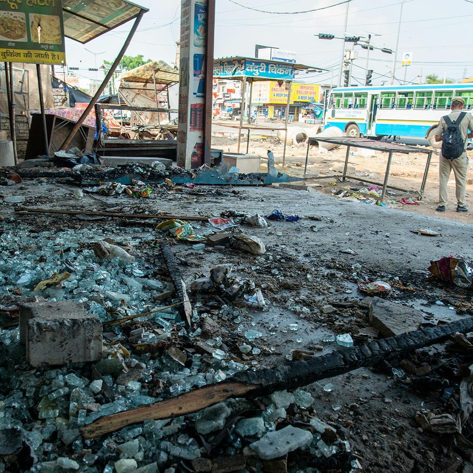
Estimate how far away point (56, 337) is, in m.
1.772
